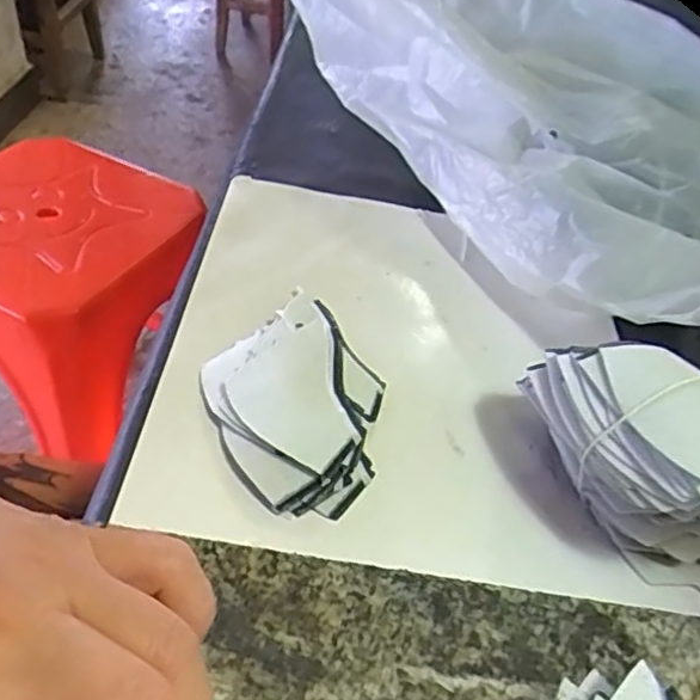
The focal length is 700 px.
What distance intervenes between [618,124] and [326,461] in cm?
29.4

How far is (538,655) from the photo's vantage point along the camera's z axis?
255mm

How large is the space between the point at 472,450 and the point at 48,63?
2133mm

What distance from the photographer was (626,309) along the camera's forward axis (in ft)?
1.199

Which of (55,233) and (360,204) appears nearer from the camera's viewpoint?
(360,204)

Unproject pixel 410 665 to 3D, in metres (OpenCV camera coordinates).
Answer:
(0.021, 0.110, 0.247)

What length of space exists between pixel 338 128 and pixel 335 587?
426 millimetres

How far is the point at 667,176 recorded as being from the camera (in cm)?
40.9

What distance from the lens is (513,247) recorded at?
422mm

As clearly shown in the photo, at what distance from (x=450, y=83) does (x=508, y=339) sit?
22.9 cm

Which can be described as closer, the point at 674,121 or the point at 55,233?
the point at 674,121

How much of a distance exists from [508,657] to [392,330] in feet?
0.656

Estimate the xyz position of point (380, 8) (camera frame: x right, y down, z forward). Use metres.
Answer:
(0.024, -0.264, 0.538)

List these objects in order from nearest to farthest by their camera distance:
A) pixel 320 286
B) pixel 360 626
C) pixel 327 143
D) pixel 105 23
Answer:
pixel 360 626 → pixel 320 286 → pixel 327 143 → pixel 105 23

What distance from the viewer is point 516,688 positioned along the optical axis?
245 mm

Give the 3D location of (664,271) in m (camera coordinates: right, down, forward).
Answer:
(0.166, -0.041, 0.369)

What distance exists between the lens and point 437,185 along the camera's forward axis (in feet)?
1.602

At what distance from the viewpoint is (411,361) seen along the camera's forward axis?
0.391m

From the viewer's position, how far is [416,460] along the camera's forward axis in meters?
0.345

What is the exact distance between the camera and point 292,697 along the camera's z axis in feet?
0.774

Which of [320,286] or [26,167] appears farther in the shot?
[26,167]

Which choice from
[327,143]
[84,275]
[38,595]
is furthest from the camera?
[84,275]

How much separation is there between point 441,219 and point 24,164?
2.254ft
